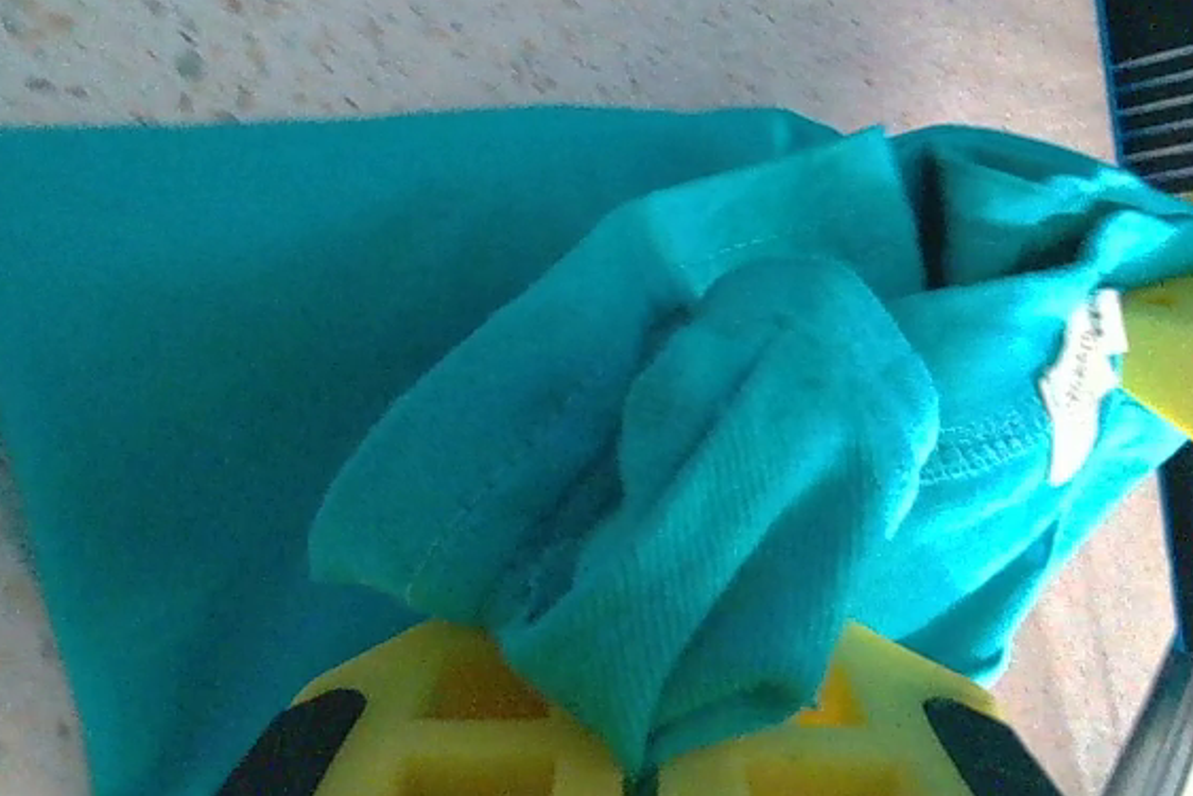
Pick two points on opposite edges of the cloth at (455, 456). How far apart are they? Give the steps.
Actual span ≈ 21.1 cm
Edge pixels: (16, 472), (1172, 432)
Span in the image = √((1172 - 16)² + (472 - 432)²) = 1157 px
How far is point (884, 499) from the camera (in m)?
0.070
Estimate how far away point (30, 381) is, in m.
0.115
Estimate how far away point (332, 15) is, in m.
0.156
